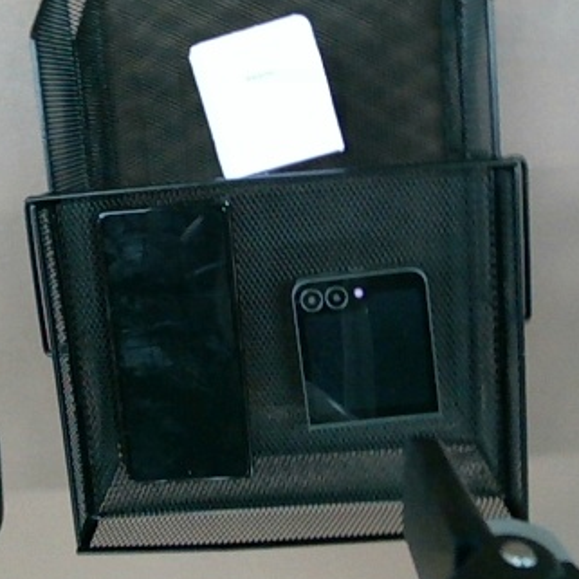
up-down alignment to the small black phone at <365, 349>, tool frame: 4.2cm down
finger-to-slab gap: 22.0cm
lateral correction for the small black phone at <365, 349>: right
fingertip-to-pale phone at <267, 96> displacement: 2.1cm to the right / 9.2cm up / 26.2cm forward
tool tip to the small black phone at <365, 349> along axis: 20.3cm
